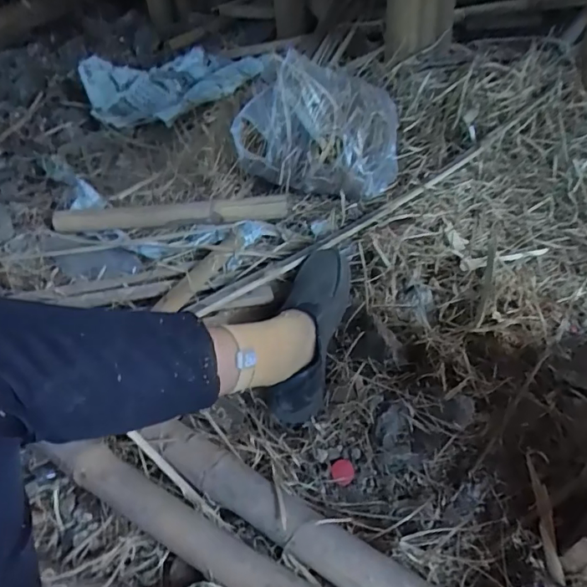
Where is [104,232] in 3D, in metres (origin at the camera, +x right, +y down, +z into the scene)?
(-0.360, -0.115, 0.928)

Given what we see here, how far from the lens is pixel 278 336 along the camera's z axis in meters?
0.643

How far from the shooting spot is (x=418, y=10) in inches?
42.91

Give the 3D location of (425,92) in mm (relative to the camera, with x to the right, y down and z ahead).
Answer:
(276, -422, 1025)

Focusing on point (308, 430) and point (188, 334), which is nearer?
point (188, 334)

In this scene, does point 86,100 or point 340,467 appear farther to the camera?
point 86,100

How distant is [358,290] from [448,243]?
0.174 m

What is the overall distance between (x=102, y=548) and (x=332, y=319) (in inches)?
15.60

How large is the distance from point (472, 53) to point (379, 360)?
738 millimetres

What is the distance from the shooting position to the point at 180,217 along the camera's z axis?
899 mm

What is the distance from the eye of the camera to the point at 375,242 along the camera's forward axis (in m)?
0.797

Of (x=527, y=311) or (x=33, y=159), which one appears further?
(x=33, y=159)

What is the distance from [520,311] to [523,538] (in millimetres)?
339

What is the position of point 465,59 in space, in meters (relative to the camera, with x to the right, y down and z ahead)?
(0.369, -0.501, 1.047)

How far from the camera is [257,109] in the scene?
868mm

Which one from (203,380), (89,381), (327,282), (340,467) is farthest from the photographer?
(327,282)

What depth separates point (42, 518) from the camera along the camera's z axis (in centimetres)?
58.0

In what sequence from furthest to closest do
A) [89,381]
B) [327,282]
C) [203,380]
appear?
[327,282] > [203,380] > [89,381]

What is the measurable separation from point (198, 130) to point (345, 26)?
2.293 feet

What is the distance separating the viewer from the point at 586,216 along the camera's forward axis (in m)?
0.844

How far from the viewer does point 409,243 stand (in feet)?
2.594

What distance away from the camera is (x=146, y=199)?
3.339ft

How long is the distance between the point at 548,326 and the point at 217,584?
58.0 centimetres
